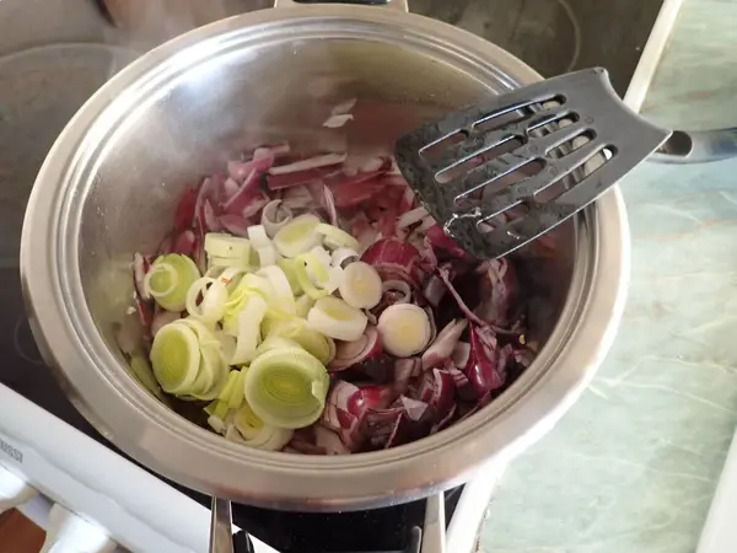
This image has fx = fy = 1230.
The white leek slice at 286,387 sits 0.51 m from the camera.
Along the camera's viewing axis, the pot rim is 0.44 m out.
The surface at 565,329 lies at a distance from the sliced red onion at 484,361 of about 0.06 m.
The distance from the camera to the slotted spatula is 0.51 m.
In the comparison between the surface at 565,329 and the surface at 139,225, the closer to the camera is the surface at 565,329.
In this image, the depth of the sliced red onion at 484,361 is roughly 0.53 m.
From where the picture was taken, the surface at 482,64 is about 0.56 m away.
